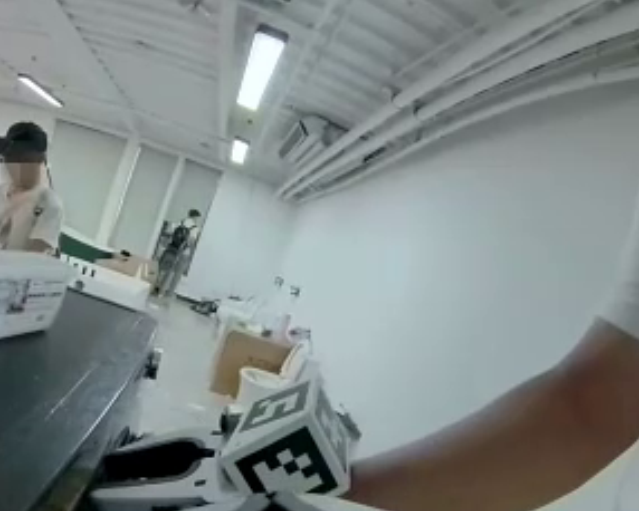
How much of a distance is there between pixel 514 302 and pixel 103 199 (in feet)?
16.484

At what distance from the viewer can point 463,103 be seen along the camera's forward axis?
6.446ft

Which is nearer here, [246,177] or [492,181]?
[492,181]

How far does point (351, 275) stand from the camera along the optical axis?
120.67 inches

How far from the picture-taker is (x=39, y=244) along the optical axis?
1.159m

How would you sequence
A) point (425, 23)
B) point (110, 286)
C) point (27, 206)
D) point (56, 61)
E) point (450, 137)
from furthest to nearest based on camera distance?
point (56, 61) > point (110, 286) > point (450, 137) > point (425, 23) > point (27, 206)

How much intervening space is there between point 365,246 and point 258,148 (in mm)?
2234

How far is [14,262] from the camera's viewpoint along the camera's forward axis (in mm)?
299

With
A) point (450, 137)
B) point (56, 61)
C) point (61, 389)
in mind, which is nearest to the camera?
point (61, 389)

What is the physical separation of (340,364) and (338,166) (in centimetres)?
208.1

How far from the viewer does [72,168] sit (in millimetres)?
4227

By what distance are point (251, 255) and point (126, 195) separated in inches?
79.76

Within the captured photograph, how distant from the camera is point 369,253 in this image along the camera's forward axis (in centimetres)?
293.5

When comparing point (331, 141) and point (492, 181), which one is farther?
point (331, 141)

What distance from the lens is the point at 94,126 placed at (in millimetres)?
4318

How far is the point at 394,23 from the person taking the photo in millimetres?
1904

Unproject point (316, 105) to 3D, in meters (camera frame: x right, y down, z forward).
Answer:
(-0.005, -1.469, 3.273)

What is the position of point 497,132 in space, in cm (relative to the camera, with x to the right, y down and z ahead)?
(103.7, -73.2, 190.8)

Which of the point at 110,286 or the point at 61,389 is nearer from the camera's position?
the point at 61,389

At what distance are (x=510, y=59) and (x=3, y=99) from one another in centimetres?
664.9

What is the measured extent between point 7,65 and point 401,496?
6413 mm

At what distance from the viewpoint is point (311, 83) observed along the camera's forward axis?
2889 millimetres

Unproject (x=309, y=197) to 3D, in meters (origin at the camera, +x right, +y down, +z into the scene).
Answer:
(-0.138, -0.860, 5.026)
